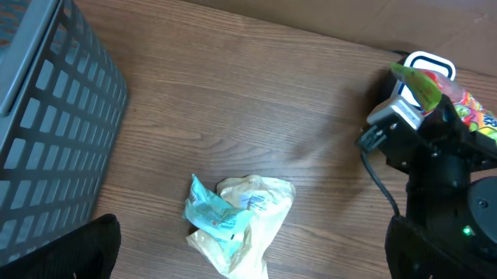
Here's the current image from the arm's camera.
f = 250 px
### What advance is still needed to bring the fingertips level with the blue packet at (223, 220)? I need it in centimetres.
I'd say 21.0 cm.

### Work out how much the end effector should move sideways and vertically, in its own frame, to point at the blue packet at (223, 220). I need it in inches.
Move 1.5 in to the left and 7.8 in down.

